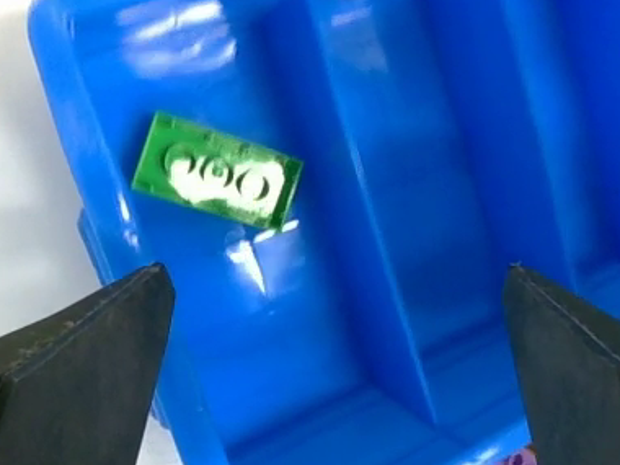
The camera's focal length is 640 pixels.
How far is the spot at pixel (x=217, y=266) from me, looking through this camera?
275 mm
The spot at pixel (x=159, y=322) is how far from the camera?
148 mm
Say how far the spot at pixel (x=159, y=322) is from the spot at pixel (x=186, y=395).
57 mm
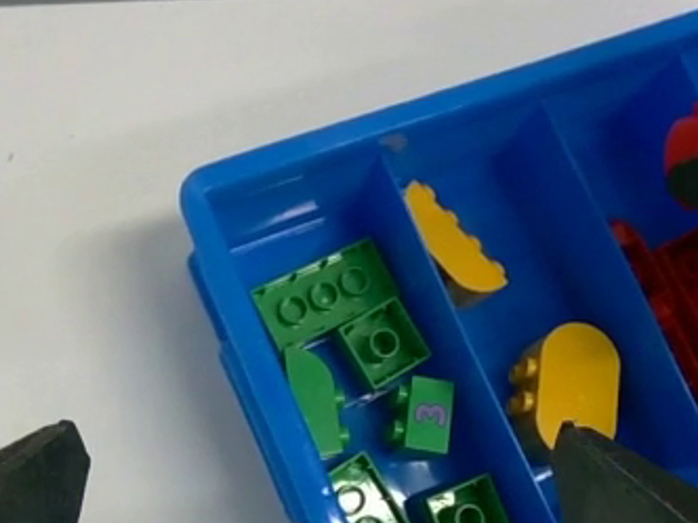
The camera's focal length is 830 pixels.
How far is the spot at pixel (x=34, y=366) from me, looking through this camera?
358 mm
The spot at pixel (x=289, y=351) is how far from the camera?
348 mm
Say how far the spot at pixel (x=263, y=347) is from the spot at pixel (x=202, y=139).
148 mm
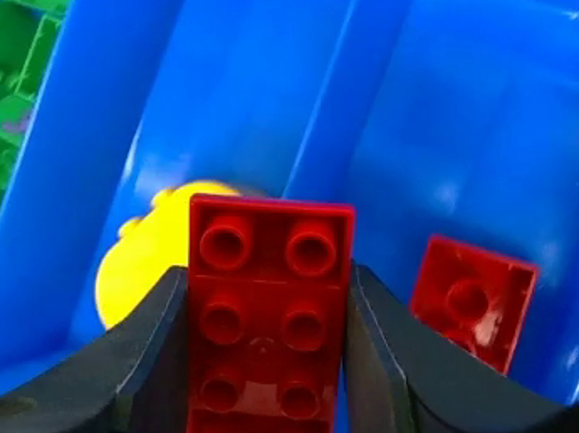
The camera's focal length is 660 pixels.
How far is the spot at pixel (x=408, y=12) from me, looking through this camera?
219 mm
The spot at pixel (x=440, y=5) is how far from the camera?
216 mm
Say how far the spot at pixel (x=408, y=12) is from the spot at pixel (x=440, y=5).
11 mm
